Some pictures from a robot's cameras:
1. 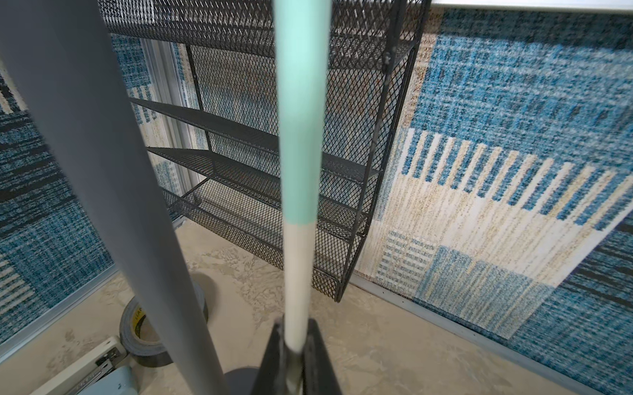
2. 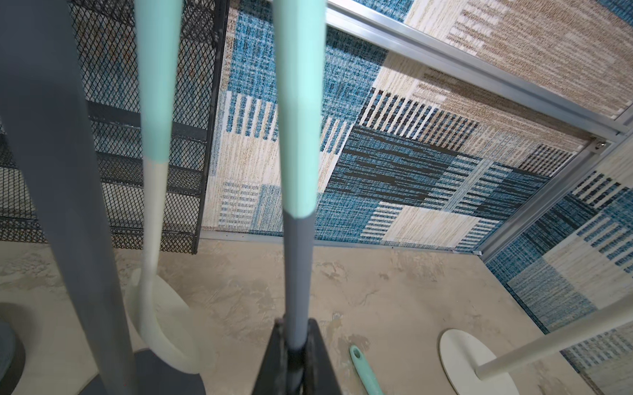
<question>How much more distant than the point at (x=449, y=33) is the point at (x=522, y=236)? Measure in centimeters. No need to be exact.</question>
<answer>35 centimetres</answer>
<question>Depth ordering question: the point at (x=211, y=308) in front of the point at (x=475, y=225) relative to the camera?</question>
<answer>Yes</answer>
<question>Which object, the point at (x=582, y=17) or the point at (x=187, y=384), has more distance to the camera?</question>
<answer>The point at (x=582, y=17)</answer>
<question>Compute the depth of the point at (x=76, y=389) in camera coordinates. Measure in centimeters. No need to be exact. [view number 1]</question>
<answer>24 centimetres</answer>
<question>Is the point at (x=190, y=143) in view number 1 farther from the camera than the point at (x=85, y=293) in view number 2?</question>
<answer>Yes</answer>
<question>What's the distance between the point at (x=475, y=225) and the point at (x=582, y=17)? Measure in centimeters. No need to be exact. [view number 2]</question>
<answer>45 centimetres</answer>
